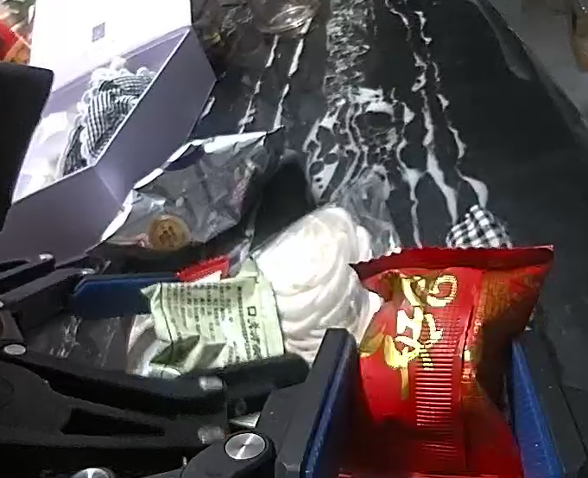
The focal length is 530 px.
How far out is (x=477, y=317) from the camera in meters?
0.105

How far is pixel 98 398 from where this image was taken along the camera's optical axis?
13.9 cm

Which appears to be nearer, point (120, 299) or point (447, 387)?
point (447, 387)

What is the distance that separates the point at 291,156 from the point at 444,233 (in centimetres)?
13.2

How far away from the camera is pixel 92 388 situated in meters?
0.139

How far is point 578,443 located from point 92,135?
0.403 metres

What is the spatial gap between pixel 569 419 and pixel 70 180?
11.95 inches

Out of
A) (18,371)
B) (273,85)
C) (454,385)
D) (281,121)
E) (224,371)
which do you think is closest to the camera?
(454,385)

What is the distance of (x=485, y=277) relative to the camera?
113mm

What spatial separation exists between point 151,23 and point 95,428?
17.39 inches

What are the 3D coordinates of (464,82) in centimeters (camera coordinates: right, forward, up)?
(10.6, 31.6, 10.0)

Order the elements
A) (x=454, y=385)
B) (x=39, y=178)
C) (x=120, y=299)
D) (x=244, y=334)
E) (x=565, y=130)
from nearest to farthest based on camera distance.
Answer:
1. (x=454, y=385)
2. (x=244, y=334)
3. (x=120, y=299)
4. (x=565, y=130)
5. (x=39, y=178)

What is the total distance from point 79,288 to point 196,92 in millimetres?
278

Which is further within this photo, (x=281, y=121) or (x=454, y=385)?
(x=281, y=121)

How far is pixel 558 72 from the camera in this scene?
1.544 m

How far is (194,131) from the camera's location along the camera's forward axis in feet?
1.386

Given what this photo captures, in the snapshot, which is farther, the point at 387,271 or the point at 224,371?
the point at 224,371

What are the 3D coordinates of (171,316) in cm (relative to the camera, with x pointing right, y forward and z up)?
(-5.0, 20.7, -3.1)

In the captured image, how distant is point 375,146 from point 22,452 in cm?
24.7

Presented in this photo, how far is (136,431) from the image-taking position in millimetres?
129

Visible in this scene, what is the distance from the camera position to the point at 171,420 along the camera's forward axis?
0.136 m

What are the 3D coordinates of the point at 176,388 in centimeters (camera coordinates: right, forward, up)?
(-3.4, 14.4, -4.1)

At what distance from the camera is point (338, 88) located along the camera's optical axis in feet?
1.231
